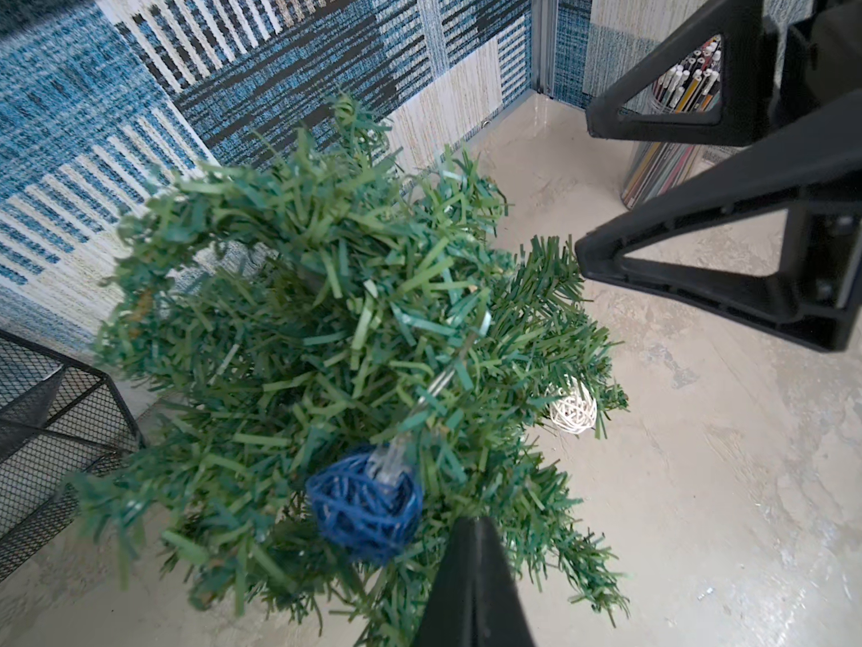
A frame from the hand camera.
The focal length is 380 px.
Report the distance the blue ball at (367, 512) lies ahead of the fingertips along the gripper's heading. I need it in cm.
0.9 cm.
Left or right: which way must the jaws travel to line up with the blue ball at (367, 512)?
Left.
